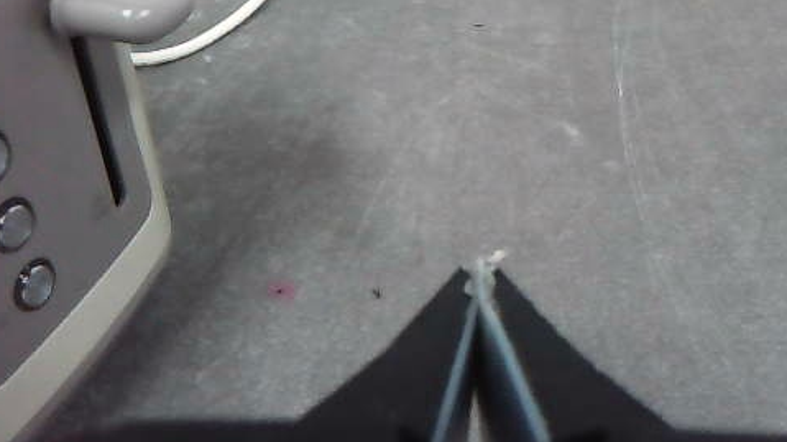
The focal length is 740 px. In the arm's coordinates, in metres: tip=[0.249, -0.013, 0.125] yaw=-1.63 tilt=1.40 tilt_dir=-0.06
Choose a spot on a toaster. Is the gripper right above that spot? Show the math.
Toaster: at (59, 211)
Where the gripper would land: below the image
Offset right in the image ≈ -0.117 m
Offset up in the image ≈ 0.064 m
Image right, in the arm's axes = (cos(yaw), sin(yaw)) = (cos(-1.63), sin(-1.63)) = (-0.059, -0.998)
Image up, in the arm's axes = (-sin(yaw), cos(yaw)) = (0.998, -0.059)
Move = offset right × image right + offset up × image up = -0.117 × (-0.059, -0.998) + 0.064 × (0.998, -0.059) = (0.071, 0.113) m
Goal = tip + move = (0.249, -0.013) + (0.071, 0.113) = (0.320, 0.100) m
Distance to move = √(0.071² + 0.113²) = 0.133 m
Lined up (within 0.02 m)? 0.133 ≥ 0.02, so no
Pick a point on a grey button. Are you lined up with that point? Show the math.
Grey button: at (12, 224)
Where the gripper would land: below the image
Offset right in the image ≈ -0.119 m
Offset up in the image ≈ 0.049 m
Image right, in the arm's axes = (cos(yaw), sin(yaw)) = (cos(-1.63), sin(-1.63)) = (-0.059, -0.998)
Image up, in the arm's axes = (-sin(yaw), cos(yaw)) = (0.998, -0.059)
Move = offset right × image right + offset up × image up = -0.119 × (-0.059, -0.998) + 0.049 × (0.998, -0.059) = (0.056, 0.116) m
Goal = tip + move = (0.249, -0.013) + (0.056, 0.116) = (0.305, 0.103) m
Distance to move = √(0.056² + 0.116²) = 0.129 m
Lined up (within 0.02 m)? 0.129 ≥ 0.02, so no
